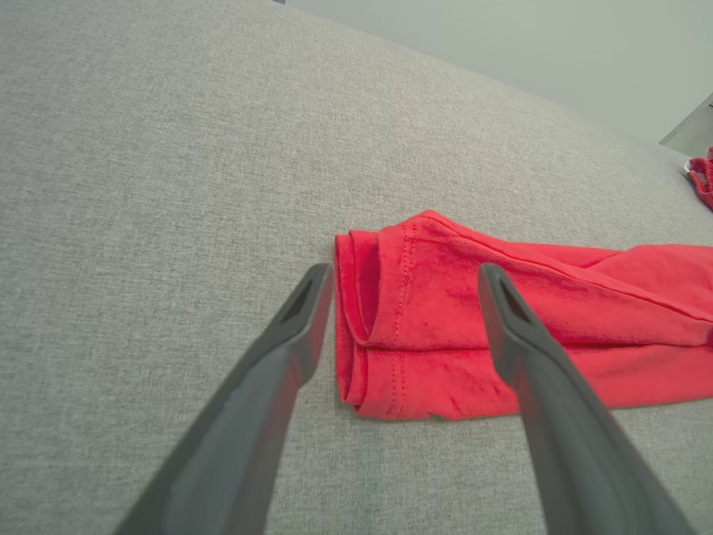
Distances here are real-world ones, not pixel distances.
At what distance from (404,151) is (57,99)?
0.190m

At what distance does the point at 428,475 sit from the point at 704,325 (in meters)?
0.190

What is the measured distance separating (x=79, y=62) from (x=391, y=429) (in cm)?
25.7

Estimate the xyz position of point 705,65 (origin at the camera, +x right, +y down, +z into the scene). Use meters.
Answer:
(0.705, -0.411, 0.623)

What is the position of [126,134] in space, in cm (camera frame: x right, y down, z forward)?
(-11.4, -6.6, 18.7)

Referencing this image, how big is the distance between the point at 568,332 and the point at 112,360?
8.09 inches

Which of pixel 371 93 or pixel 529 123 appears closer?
pixel 371 93

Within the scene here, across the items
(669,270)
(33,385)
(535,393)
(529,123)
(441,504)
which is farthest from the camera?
(529,123)

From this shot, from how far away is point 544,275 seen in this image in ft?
0.596

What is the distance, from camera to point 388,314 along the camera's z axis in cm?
14.8

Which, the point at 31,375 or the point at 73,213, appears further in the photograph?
the point at 73,213

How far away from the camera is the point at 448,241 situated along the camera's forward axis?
0.534 ft

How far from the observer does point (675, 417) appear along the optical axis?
20.2cm

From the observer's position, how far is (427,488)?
153 mm

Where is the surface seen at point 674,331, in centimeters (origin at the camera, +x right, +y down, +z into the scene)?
(18.4, 3.7, 18.9)

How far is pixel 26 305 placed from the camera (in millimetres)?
141

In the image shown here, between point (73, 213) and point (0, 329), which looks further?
point (73, 213)

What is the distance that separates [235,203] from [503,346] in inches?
5.78

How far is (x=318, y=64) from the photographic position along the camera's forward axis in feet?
0.895

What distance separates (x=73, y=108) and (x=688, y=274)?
1.266ft

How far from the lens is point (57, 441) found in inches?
5.02

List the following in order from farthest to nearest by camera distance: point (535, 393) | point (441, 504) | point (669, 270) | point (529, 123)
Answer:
point (529, 123) → point (669, 270) → point (441, 504) → point (535, 393)

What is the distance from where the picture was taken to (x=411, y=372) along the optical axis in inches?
6.03
